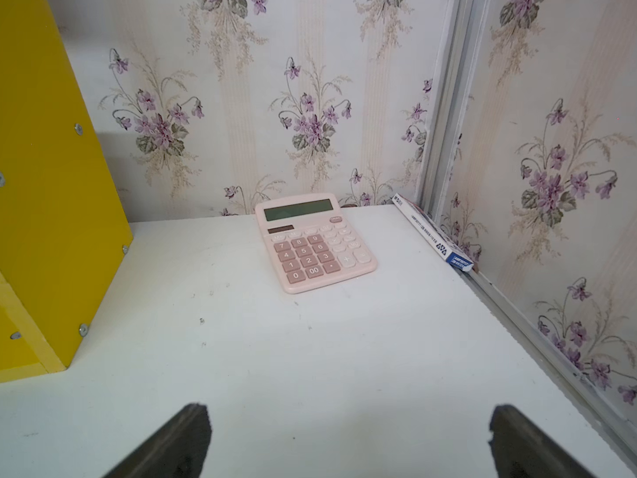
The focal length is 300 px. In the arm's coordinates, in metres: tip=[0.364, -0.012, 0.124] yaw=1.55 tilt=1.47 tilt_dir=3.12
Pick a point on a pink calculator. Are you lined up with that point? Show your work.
Pink calculator: pixel (318, 251)
Going straight down, the gripper lands: below the picture
Gap right in the picture ≈ -0.028 m
Gap up in the picture ≈ 0.249 m
Picture right, in the arm's axes = (cos(yaw), sin(yaw)) = (cos(1.55), sin(1.55)) = (0.021, 1.000)
Picture up, in the arm's axes = (-sin(yaw), cos(yaw)) = (-1.000, 0.021)
Move = gap right × picture right + gap up × picture up = -0.028 × (0.021, 1.000) + 0.249 × (-1.000, 0.021) = (-0.250, -0.023) m
New position = tip + move = (0.364, -0.012) + (-0.250, -0.023) = (0.114, -0.035) m
Length of the move = √((-0.250)² + (-0.023)²) = 0.251 m
Lined up (within 0.02 m)? 0.251 ≥ 0.02, so no
